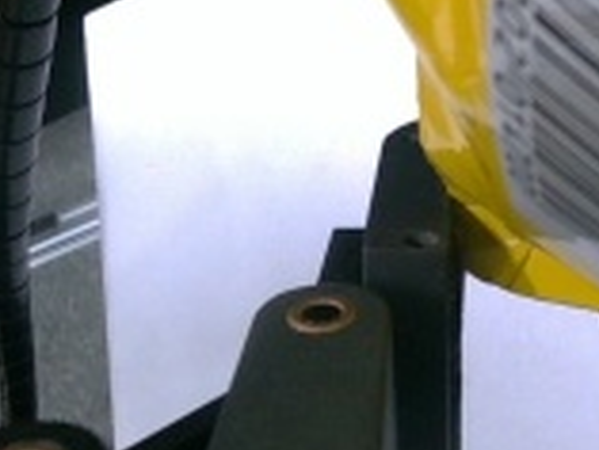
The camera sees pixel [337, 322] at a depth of 8cm.
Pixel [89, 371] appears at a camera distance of 115cm.
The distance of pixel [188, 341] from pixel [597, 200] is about 21cm.
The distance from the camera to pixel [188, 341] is 27cm.
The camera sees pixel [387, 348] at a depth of 7cm.
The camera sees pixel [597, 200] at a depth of 6cm.
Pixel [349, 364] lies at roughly 7cm from the camera.
